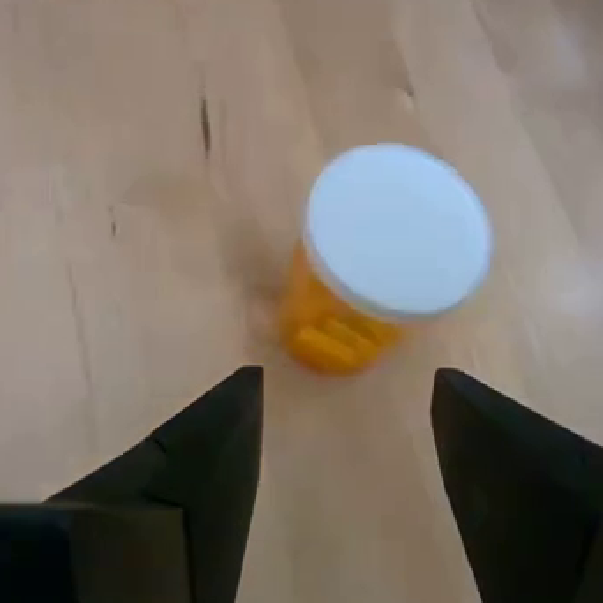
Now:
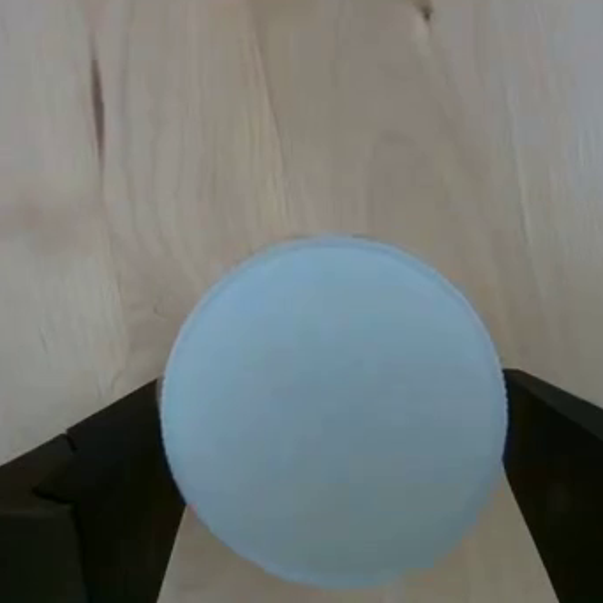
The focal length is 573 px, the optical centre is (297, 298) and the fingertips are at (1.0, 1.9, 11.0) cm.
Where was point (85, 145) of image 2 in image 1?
[195, 146]
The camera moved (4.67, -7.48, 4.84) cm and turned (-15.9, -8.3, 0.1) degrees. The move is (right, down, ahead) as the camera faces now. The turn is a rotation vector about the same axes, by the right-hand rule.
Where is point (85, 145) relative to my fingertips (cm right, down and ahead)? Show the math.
In image 1: (195, 146)
Lens distortion: small
Corrected for the turn = (195, 146) rotated by (15.9, 8.3, -0.1) degrees = (272, -39)
Shift in x = 272 - 85 = 187 px
Pixels from centre = 272 - 297 = -25 px
Depth = (focal length · move right - pixels from centre · move ahead) / shift = (573 · 4.67 - (-25) · 4.84) / 187 = (2675.91 - (-121)) / 187 = 2796.91 / 187 = 15.0 cm
Right of the camera = (x - centre x) · depth / focal length = (85 - 297) · 15.0 / 573 = -5.5 cm
Down from the camera = (y - centre y) · depth / focal length = (145 - 298) · 15.0 / 573 = -4.0 cm
From the fingertips = (right, down, depth) - fingertips = (-5.5, -4.0, 15.0) - (1.0, 1.9, 11.0) = (-6.5, -5.9, 4.0) cm
Is that point where the fingertips would close? no
